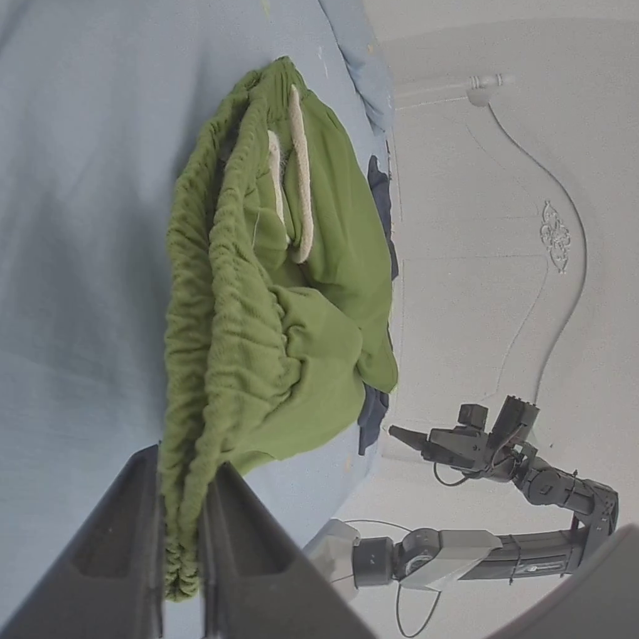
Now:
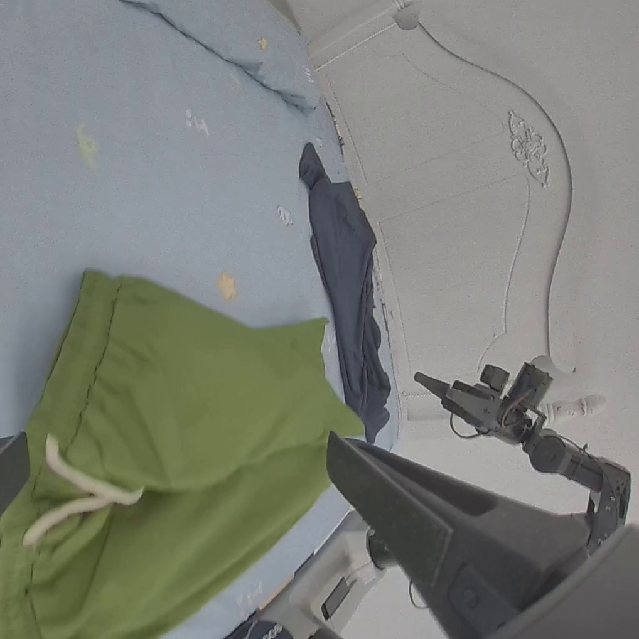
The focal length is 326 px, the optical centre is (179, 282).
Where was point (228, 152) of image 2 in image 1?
[335, 102]
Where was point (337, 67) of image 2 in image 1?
[402, 115]
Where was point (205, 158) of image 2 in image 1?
[324, 89]
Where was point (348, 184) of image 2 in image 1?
[386, 213]
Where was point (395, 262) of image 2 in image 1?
[408, 299]
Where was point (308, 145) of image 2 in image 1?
[373, 157]
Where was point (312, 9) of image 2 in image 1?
[393, 62]
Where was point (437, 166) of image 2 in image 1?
[470, 225]
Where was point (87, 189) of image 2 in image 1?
[262, 20]
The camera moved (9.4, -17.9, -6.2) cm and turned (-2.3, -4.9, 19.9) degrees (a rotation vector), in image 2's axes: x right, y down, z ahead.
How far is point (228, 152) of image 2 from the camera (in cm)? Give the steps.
Match in image 1: (335, 102)
Lens distortion: too large to triangulate
Depth ≈ 48.2 cm
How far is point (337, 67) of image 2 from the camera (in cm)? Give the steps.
Match in image 1: (402, 115)
Lens distortion: too large to triangulate
Depth ≈ 102.6 cm
